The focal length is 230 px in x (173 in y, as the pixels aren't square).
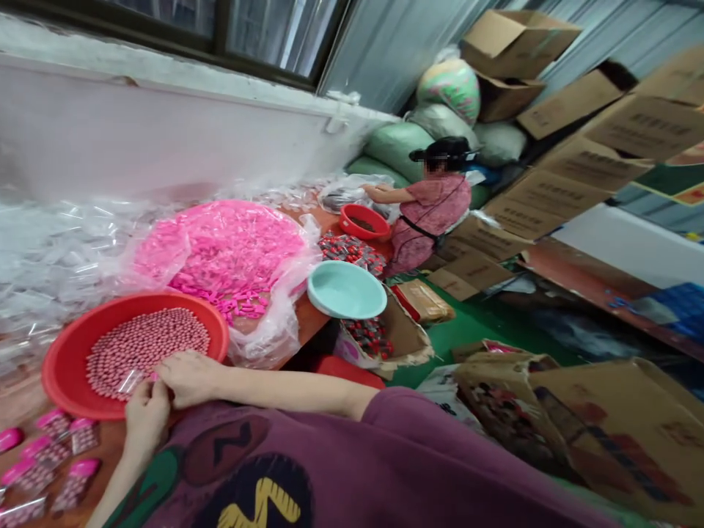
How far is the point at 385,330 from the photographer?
4.421 feet

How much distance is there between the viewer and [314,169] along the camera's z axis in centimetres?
151.6

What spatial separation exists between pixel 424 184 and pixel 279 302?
992 millimetres

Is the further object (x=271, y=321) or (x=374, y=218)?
(x=374, y=218)

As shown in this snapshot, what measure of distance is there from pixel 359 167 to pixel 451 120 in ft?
2.160

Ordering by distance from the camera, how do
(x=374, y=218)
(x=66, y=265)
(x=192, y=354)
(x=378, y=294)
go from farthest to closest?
(x=374, y=218), (x=378, y=294), (x=66, y=265), (x=192, y=354)

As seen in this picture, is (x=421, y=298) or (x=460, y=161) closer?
(x=460, y=161)

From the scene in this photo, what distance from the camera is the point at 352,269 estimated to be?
0.968 metres

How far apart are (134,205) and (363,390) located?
3.291 feet

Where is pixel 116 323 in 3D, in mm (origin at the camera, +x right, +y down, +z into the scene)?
(-580, 199, 462)

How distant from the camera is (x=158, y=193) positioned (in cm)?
72.5

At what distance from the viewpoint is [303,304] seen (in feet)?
2.684

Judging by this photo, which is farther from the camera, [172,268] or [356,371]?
[356,371]

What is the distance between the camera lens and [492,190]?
277.8cm

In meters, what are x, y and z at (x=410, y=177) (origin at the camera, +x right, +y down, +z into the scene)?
(0.406, -0.838, 1.821)

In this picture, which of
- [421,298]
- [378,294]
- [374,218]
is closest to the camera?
[378,294]

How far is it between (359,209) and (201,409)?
130.9cm

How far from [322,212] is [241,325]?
0.984 meters

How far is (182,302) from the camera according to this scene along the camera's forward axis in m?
0.549

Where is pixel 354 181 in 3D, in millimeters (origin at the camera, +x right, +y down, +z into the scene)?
(8, -712, 1526)

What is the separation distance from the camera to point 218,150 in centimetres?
81.9

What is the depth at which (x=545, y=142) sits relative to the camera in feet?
8.391

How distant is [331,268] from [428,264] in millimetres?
1921
